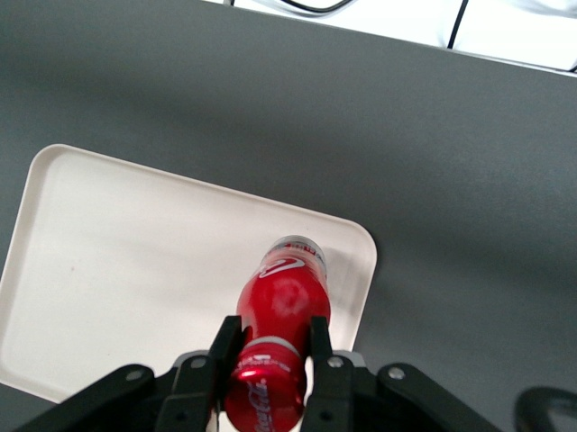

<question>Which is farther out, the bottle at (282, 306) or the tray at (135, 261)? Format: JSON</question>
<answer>{"result": "tray"}</answer>
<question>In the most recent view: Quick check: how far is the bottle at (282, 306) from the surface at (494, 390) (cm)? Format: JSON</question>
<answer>{"result_cm": 29.6}</answer>
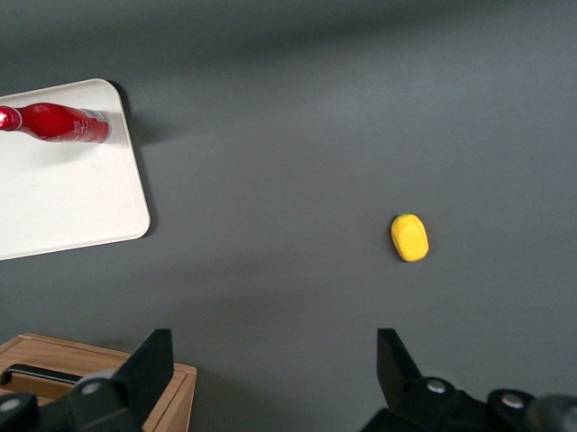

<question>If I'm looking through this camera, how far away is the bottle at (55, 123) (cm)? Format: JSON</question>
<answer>{"result_cm": 44.3}</answer>
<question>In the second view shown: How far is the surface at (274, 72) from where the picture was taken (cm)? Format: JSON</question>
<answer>{"result_cm": 54.7}</answer>
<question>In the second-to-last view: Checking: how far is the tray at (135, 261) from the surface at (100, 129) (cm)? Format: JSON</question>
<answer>{"result_cm": 14.8}</answer>
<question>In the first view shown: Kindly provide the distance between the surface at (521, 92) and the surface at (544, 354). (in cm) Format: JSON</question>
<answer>{"result_cm": 25.0}</answer>
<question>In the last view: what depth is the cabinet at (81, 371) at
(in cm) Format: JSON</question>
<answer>{"result_cm": 56.6}</answer>
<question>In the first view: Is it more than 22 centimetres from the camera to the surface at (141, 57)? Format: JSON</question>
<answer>{"result": true}</answer>
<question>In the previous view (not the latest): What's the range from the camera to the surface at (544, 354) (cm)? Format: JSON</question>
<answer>{"result_cm": 32.3}</answer>
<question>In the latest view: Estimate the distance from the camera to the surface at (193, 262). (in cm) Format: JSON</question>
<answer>{"result_cm": 60.7}</answer>
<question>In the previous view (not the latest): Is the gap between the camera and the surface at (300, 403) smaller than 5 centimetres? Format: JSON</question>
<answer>{"result": false}</answer>
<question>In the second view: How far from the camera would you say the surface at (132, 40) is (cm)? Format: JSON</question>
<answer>{"result_cm": 54.3}</answer>
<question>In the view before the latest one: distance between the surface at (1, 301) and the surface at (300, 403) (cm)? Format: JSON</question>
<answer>{"result_cm": 41.6}</answer>
